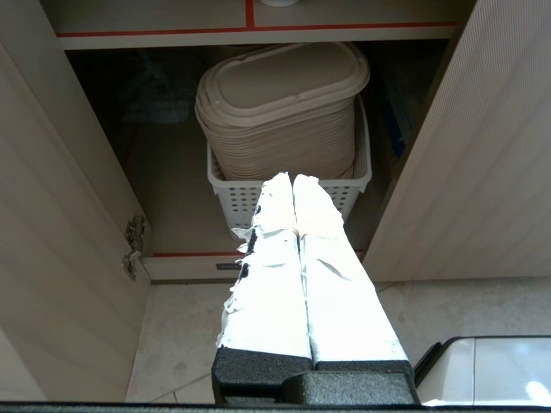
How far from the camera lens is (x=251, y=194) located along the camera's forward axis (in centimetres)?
61.1

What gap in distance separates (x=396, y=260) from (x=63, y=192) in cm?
53.1

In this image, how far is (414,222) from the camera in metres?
0.562

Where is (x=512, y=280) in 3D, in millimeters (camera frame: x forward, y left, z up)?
(791, -495, -155)

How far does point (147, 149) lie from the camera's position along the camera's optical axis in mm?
904

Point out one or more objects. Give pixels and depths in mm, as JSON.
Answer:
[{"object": "beige lidded container", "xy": [283, 109], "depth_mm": 501}, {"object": "white perforated basket", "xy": [243, 201], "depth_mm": 627}, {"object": "tiled floor", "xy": [179, 338], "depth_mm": 711}]

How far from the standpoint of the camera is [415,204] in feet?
1.712

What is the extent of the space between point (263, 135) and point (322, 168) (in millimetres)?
131

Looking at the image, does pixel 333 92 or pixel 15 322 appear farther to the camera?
pixel 333 92

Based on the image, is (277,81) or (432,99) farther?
(277,81)

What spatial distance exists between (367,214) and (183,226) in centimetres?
36.9

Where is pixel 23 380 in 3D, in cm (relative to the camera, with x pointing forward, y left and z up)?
(36.7, 25.9, -18.0)

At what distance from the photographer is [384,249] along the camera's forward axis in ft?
2.054

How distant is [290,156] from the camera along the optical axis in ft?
1.906

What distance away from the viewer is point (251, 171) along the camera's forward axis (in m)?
0.589

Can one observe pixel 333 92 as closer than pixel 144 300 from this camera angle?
Yes

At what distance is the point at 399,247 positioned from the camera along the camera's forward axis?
2.050 feet

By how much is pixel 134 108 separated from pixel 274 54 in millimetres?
553
